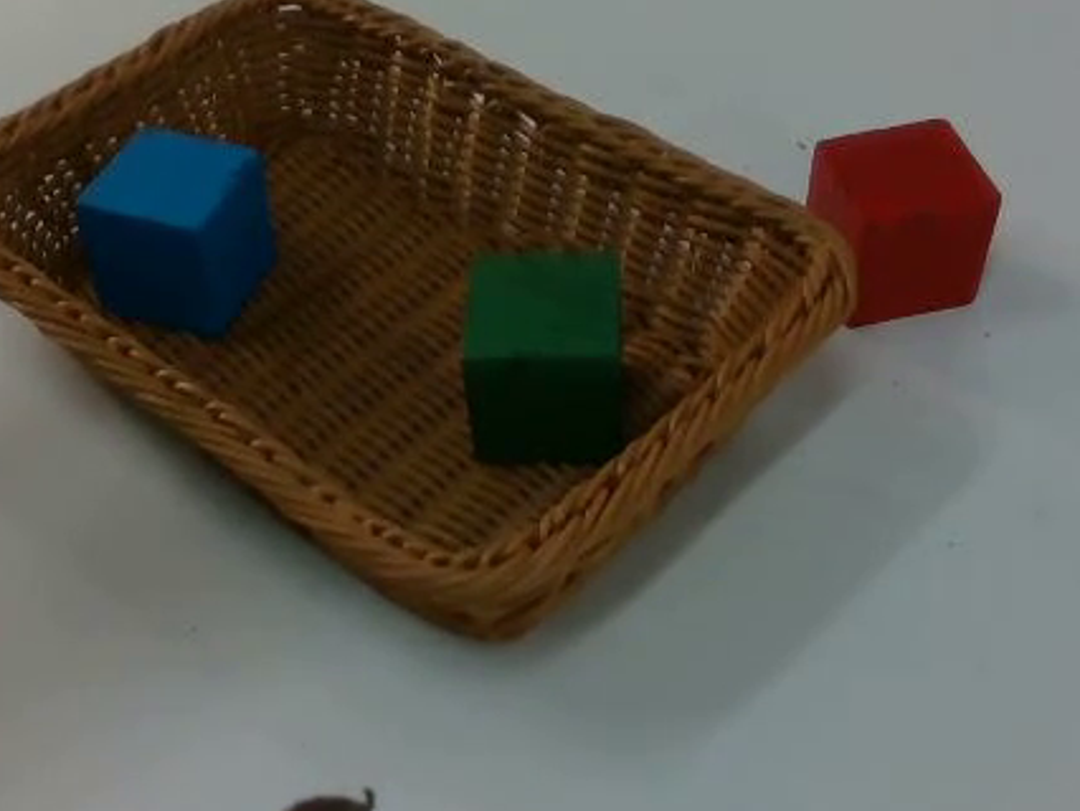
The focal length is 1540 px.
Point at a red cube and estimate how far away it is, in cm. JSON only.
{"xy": [908, 196], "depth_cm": 52.7}
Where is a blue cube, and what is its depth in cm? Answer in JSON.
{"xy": [176, 224], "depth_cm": 52.5}
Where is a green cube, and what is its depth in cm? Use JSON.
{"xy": [541, 310], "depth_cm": 48.1}
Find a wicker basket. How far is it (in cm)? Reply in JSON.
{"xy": [419, 158], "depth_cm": 60.0}
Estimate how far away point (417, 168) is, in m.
0.603
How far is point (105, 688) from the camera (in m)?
0.474
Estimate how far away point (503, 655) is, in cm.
47.3
